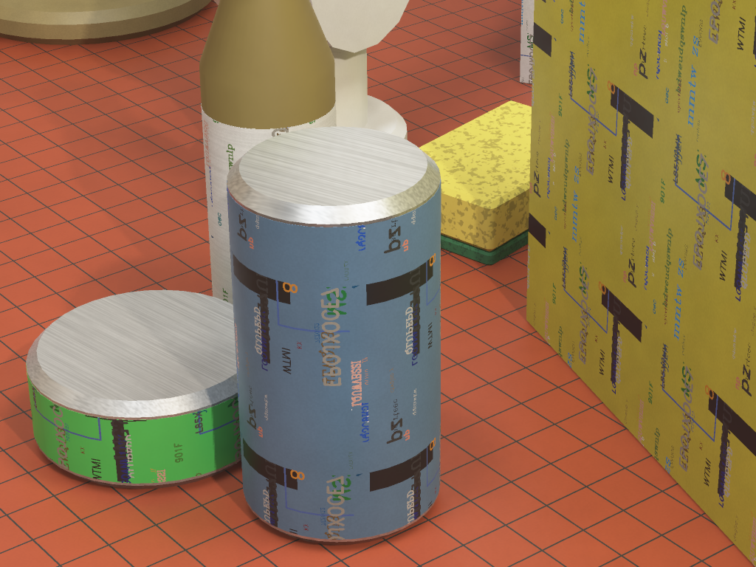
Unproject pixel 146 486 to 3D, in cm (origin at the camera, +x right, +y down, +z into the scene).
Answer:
(-7.8, 6.9, 67.3)

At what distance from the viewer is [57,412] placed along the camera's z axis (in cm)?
66.9

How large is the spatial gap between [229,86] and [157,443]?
13.1 centimetres

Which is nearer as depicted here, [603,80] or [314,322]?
[314,322]

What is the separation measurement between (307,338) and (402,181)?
0.056 m

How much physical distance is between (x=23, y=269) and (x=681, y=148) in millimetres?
309

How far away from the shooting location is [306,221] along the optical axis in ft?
1.927

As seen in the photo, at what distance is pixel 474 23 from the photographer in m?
1.057

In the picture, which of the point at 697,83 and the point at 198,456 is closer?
the point at 697,83

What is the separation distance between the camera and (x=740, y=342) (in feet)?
2.013

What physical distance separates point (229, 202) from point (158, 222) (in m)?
0.249

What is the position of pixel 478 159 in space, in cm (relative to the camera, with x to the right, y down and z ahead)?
(4.2, -5.2, 83.9)

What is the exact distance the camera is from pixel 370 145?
0.625 m

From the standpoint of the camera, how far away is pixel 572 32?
68.6 centimetres

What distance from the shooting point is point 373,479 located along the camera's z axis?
24.85 inches

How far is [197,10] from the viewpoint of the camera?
1.065 meters

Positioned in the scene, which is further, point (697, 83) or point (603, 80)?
point (603, 80)
